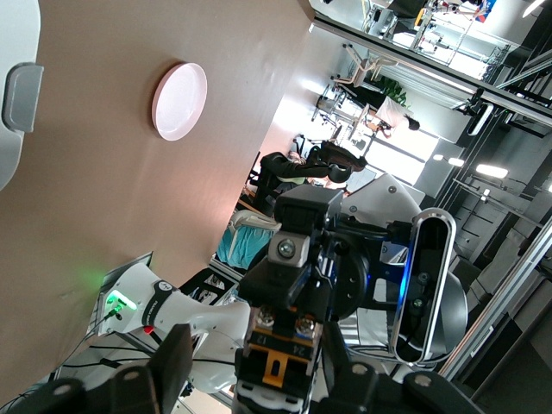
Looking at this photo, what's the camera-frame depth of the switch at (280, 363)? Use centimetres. 18.5 cm
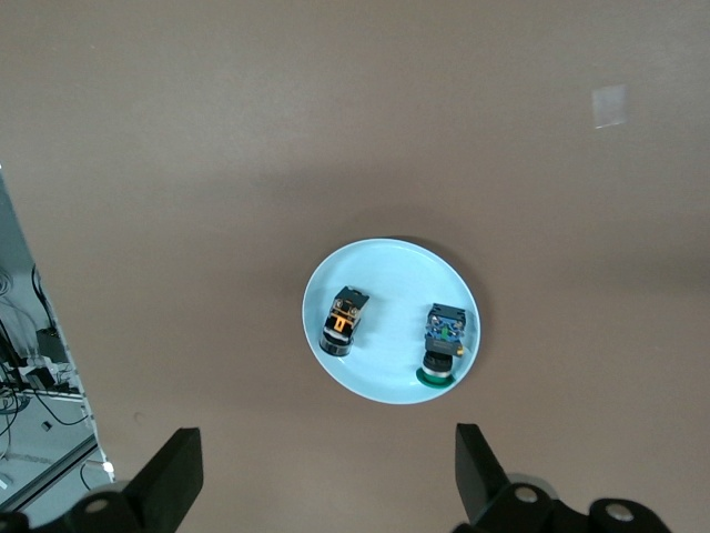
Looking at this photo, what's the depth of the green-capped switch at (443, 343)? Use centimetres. 41.3 cm
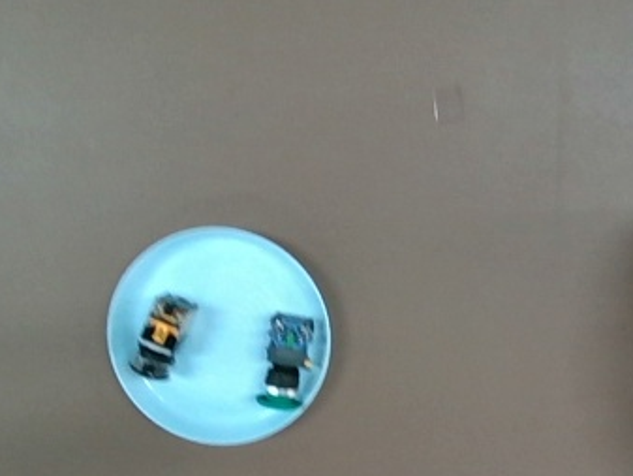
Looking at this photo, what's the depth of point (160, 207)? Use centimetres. 63.6 cm
